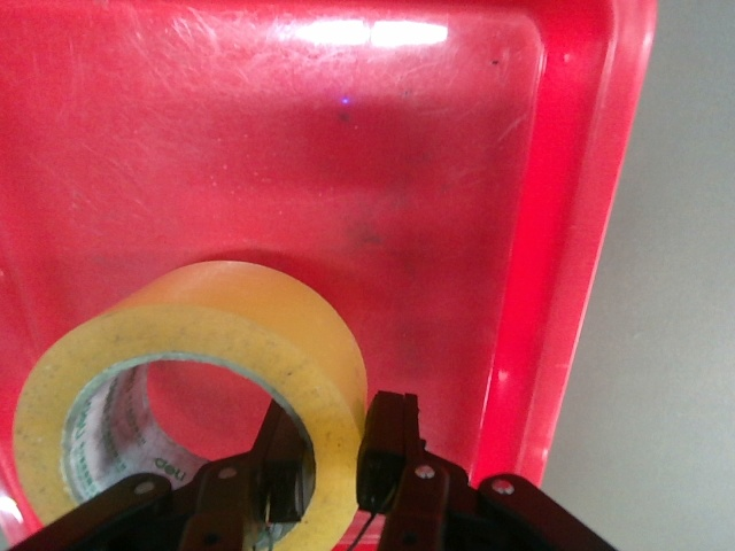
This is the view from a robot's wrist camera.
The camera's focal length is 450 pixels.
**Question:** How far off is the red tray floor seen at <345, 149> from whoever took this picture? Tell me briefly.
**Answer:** Looks like 6.9 in.

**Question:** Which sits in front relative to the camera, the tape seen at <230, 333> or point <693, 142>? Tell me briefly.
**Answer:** The tape seen at <230, 333>, by the look of it.

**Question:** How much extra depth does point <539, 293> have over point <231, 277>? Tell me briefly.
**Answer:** Depth difference is 1.6 in.

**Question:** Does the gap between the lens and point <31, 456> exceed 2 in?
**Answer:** yep

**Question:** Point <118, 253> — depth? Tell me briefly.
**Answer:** The camera is 7.5 in from point <118, 253>.

